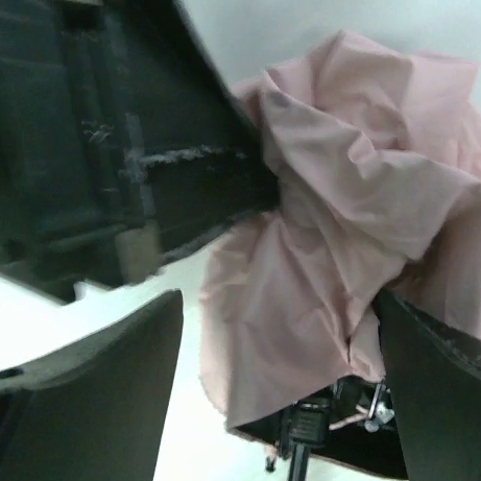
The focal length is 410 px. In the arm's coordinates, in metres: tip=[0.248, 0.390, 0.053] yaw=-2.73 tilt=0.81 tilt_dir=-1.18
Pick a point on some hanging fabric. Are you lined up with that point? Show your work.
Hanging fabric: at (361, 230)
Going straight down, the gripper lands at: (276, 296)
Gap right in the image ≈ 0.028 m
Gap up in the image ≈ 0.025 m
Image right, in the arm's axes = (cos(yaw), sin(yaw)) = (cos(-2.73), sin(-2.73)) = (-0.916, -0.400)
Image up, in the arm's axes = (-sin(yaw), cos(yaw)) = (0.400, -0.916)
Move = gap right · image right + gap up · image up = 0.028 · (-0.916, -0.400) + 0.025 · (0.400, -0.916) = (-0.016, -0.034) m
New position = tip + move = (0.248, 0.390) + (-0.016, -0.034) = (0.232, 0.356) m
Distance to move = √((-0.016)² + (-0.034)²) = 0.038 m
Lined up (within 0.02 m)? 0.038 ≥ 0.02, so no
